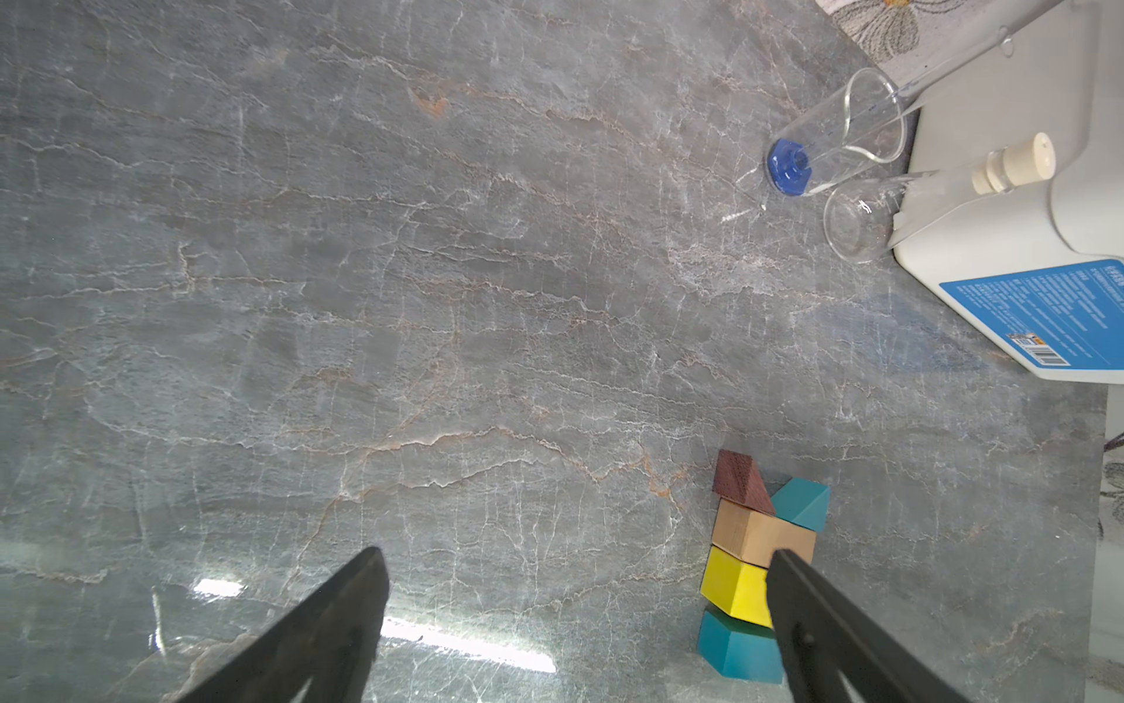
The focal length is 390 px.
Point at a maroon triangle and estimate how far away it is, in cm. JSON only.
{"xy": [739, 484], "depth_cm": 24.9}
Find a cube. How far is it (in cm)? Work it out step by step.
Position in the image: (751, 533)
Edges: (715, 524), (811, 557)
Size in the image = √((811 − 715)² + (557 − 524)²) = 102 px
Actual size ≈ 6.4 cm
Depth = focal length × actual size / size in the image = 390 × 6.4 / 102 = 24.5 cm
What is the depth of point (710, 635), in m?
0.250
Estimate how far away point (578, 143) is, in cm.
25.0
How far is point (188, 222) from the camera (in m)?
0.176
